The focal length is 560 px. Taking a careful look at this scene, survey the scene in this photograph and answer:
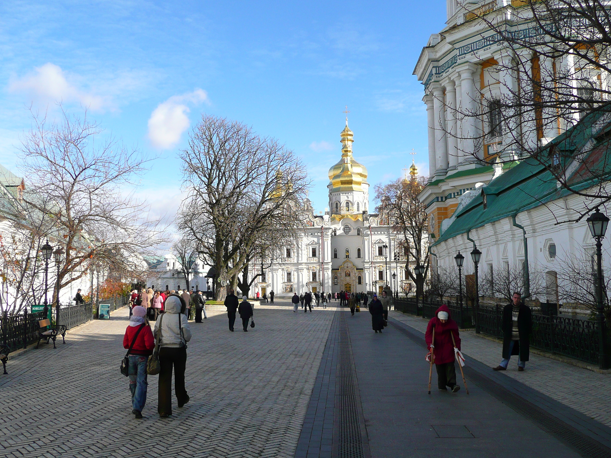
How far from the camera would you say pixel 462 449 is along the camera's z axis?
593cm

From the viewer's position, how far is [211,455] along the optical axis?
18.9ft

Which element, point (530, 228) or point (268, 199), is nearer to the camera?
point (530, 228)

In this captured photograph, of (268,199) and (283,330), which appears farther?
(268,199)

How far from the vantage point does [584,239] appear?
1610 centimetres

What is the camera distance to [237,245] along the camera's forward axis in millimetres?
38711

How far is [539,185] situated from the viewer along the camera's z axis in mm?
19758

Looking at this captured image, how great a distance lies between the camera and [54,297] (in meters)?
20.2

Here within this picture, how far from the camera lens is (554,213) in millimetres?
17436

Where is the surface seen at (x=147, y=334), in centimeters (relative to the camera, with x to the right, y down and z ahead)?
(-214, 142, 758)

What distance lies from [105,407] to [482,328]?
43.0ft

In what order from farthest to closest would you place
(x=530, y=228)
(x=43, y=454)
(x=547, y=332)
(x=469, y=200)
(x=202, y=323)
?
(x=469, y=200) > (x=202, y=323) > (x=530, y=228) > (x=547, y=332) > (x=43, y=454)

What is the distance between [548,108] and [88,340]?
15.4 meters

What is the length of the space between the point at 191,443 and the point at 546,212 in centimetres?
1517

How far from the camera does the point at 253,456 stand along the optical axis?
18.9 ft

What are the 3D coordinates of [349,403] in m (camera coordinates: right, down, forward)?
(0.65, 2.58, 8.31)

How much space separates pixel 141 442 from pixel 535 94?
6506 mm

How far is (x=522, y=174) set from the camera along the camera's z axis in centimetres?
2450

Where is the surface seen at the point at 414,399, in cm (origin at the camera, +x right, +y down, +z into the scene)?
(164, 257, 849)

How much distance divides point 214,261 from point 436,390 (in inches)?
1288

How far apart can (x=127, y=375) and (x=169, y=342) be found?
2.33ft

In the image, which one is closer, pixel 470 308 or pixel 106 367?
pixel 106 367

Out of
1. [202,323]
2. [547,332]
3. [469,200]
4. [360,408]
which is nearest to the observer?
[360,408]
